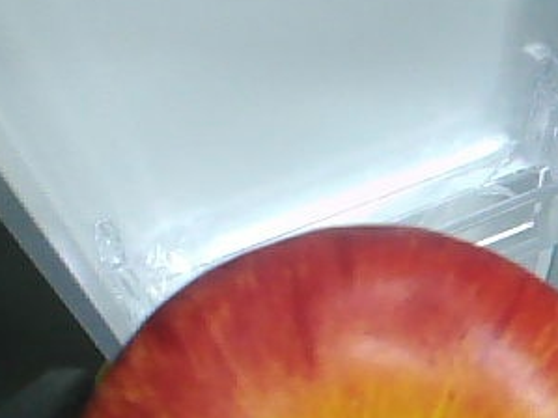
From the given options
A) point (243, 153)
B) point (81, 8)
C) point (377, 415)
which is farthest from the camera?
point (243, 153)

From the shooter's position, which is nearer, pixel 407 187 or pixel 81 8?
pixel 81 8

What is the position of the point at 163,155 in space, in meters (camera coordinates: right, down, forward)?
(-0.054, -0.026, 0.448)

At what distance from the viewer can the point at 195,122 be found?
1.439 ft

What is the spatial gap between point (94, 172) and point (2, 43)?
3.61 inches

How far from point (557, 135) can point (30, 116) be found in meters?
0.29

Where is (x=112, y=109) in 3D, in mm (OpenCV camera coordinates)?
(-71, -44, 413)

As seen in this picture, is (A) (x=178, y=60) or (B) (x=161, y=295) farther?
(B) (x=161, y=295)

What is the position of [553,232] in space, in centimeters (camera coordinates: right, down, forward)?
(17.1, 1.4, 56.4)

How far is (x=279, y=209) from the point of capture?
51.8 centimetres

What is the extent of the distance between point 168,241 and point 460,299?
0.41 m

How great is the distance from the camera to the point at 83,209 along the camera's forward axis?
0.44 metres

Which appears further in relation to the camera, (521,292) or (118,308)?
(118,308)

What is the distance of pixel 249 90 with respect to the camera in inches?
17.15

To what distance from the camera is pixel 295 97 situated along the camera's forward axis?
45.2 cm

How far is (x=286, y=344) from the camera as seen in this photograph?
9.6 cm

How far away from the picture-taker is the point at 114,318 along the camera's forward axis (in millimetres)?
487

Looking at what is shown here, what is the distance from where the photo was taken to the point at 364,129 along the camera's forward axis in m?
0.49

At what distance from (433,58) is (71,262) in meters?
0.20

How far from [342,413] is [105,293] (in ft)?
1.30

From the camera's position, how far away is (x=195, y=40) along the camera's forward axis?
400mm

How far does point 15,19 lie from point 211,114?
10.9 cm

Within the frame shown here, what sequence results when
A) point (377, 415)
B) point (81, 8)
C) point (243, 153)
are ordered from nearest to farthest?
point (377, 415), point (81, 8), point (243, 153)
